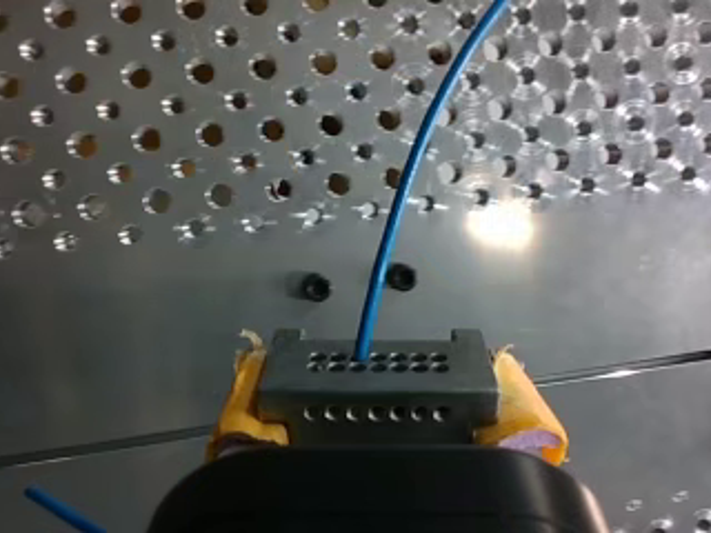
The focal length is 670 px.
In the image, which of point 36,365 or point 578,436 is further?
point 578,436

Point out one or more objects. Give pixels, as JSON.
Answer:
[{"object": "connector", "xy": [378, 378]}]

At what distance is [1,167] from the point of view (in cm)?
21.4

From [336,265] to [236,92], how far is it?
0.217 feet

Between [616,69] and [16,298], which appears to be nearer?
[16,298]

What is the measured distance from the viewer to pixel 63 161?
0.216m

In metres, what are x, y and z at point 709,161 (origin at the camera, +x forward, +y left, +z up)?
(0.248, -0.132, 0.039)

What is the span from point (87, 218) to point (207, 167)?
0.136 ft

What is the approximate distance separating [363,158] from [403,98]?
2.4cm

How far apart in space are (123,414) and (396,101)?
14.1cm

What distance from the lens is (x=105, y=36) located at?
214mm

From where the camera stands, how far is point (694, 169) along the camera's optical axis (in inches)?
9.76

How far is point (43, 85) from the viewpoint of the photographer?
21.3cm

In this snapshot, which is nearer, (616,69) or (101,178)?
(101,178)

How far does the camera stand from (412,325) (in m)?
0.238

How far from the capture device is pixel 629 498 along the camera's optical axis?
10.12 inches

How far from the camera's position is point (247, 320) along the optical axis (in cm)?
22.9

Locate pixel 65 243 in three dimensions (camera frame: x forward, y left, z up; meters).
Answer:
(0.218, 0.093, 0.007)
